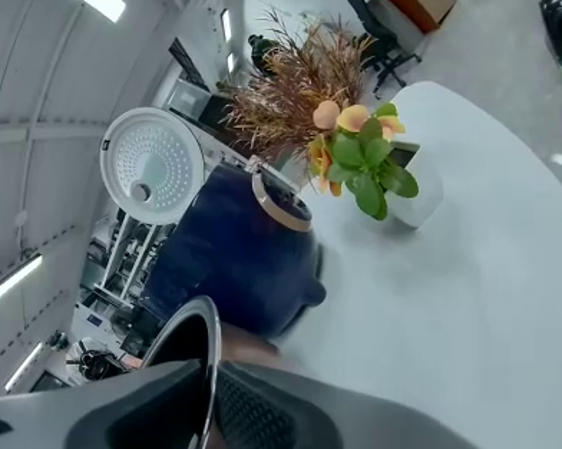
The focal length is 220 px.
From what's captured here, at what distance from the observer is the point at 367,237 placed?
30.3 centimetres

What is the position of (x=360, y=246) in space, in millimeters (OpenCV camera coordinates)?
(109, 27, 305)

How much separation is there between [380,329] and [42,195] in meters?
3.325

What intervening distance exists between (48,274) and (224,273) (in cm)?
443.7

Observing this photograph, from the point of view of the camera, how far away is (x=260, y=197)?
10.31 inches

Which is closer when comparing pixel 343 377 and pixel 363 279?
pixel 343 377

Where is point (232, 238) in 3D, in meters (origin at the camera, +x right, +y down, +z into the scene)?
(-0.051, 0.015, 0.228)

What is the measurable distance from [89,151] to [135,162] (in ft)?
10.300

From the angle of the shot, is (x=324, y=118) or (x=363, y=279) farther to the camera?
(x=363, y=279)

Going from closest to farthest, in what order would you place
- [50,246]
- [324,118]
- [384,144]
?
[384,144], [324,118], [50,246]

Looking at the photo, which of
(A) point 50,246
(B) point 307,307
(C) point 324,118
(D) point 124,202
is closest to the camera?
(C) point 324,118

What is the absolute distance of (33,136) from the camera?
1057 mm

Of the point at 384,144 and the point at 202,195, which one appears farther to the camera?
the point at 202,195

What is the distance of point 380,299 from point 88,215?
13.683 ft

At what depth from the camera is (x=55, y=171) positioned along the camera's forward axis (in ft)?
5.636

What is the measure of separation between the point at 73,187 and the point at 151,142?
3319mm

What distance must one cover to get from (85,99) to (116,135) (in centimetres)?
262.0

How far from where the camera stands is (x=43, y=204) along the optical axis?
1.703 m

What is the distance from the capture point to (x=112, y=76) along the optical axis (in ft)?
6.457

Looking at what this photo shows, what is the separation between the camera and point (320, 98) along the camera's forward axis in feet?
0.805

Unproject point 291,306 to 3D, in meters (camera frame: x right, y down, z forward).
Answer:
(0.017, 0.100, 0.263)

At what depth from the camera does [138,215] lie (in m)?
0.450

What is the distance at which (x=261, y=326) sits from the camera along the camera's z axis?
0.246 m
